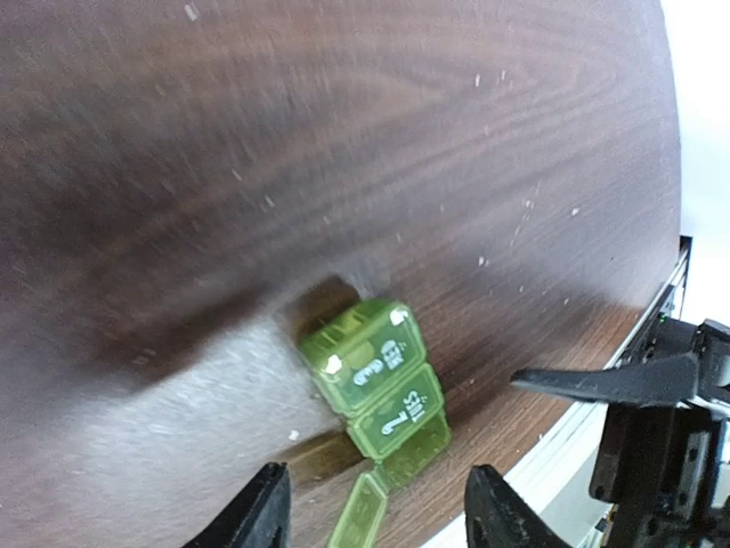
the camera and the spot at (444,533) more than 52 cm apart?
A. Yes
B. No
B
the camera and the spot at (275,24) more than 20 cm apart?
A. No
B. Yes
A
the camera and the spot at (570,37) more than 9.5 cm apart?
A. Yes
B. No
A
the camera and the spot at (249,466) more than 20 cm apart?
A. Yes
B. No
B
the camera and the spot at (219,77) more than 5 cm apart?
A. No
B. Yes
B
